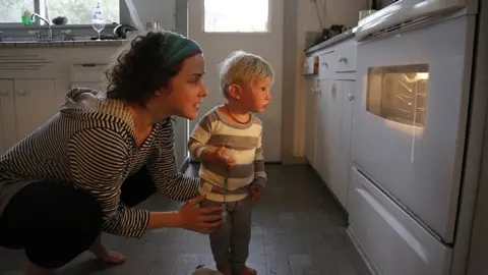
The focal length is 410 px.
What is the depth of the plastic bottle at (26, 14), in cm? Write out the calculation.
Edges: (25, 0), (27, 25)
True size ≈ 20.9 cm
Size in pixels = √((27 - 25)² + (25 - 0)²) = 25 px
Depth = focal length · true size / size in pixels = 410 · 20.9 / 25 = 342.8 cm
